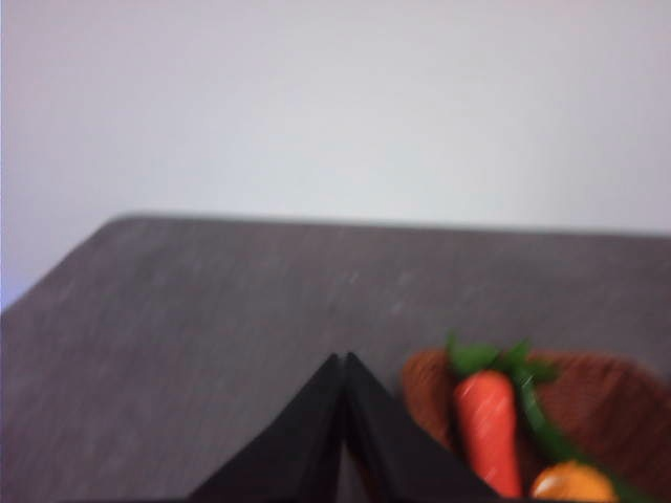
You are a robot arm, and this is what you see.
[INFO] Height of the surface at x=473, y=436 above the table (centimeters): 5.6
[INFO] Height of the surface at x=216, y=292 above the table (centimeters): 0.0
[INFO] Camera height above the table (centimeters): 29.8
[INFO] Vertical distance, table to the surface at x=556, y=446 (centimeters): 4.1
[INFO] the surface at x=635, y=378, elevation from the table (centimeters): 6.2
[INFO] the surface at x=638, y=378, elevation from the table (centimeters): 6.3
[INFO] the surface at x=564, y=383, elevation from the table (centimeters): 4.8
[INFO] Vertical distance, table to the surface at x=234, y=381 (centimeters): 0.0
